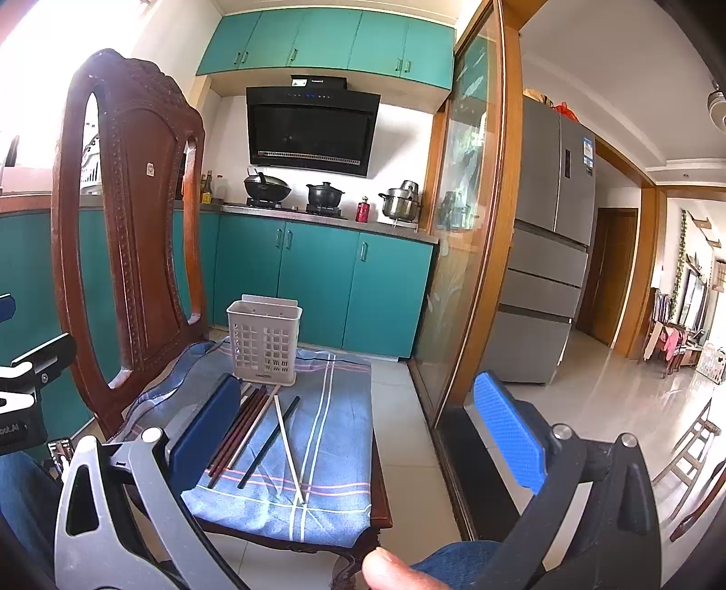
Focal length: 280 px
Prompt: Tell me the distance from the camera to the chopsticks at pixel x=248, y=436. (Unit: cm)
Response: approx. 39 cm

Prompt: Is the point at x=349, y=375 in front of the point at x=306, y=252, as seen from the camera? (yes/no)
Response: yes

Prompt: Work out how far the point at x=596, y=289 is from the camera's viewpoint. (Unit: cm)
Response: approx. 288 cm

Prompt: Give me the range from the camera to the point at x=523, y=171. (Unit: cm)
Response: approx. 128 cm

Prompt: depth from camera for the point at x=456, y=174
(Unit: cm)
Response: approx. 138 cm

